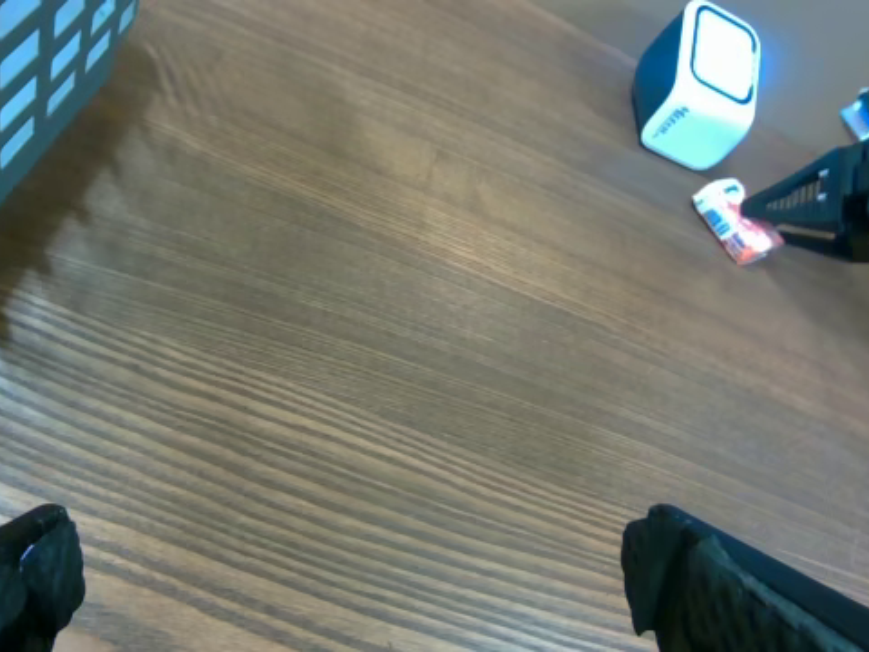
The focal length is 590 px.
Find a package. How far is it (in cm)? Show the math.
Pixel: (748, 238)
Edges: (710, 185), (763, 256)
Size in pixels = √((763 − 710)² + (256 − 185)²) = 89 px
Actual size ≈ 7.6 cm
Distance from the camera = focal length × actual size / size in pixels = 590 × 7.6 / 89 = 50.4 cm
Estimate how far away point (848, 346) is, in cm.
51.4
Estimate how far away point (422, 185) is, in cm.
40.6
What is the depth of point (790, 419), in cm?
43.6
